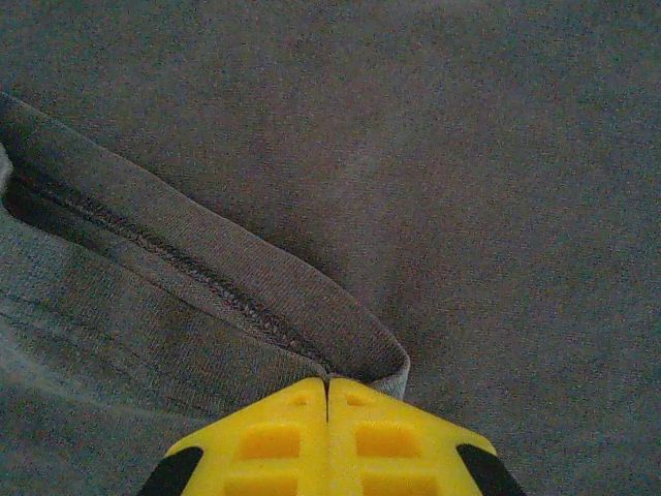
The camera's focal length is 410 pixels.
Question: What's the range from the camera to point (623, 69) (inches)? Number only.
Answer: 4.7

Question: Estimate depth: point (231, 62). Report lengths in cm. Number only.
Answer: 12.5

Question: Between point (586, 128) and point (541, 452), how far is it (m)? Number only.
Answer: 0.101

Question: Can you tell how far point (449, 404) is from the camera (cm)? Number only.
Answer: 12.7

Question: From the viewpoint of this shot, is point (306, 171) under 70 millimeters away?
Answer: No.

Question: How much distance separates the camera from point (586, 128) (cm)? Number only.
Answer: 12.1

